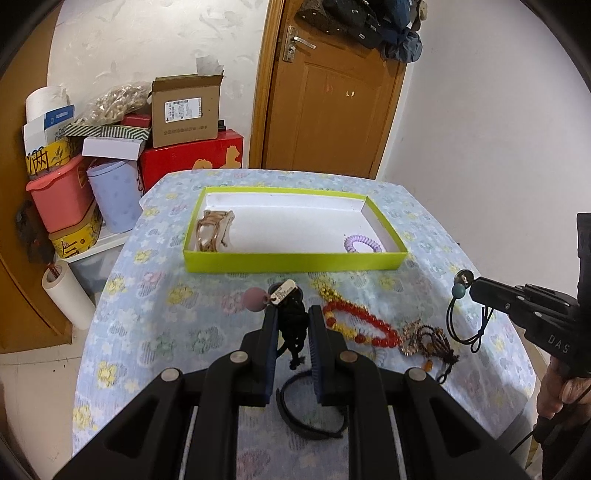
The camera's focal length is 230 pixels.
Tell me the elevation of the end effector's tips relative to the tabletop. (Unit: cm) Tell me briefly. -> The drop is 8.0 centimetres.
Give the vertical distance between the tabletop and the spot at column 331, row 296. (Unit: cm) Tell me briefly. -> Its height is 0.0 centimetres.
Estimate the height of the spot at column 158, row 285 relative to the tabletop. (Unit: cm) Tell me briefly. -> It's 0.0 centimetres up.
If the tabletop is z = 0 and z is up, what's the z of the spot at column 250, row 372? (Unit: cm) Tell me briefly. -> It's 10.9 centimetres up.
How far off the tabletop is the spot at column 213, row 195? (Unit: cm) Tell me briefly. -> Its height is 2.0 centimetres.
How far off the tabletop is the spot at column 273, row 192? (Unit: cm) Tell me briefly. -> It's 2.3 centimetres up.
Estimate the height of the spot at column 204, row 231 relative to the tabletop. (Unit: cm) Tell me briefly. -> It's 5.1 centimetres up.
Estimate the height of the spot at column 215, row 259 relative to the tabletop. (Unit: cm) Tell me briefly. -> Its height is 2.3 centimetres.
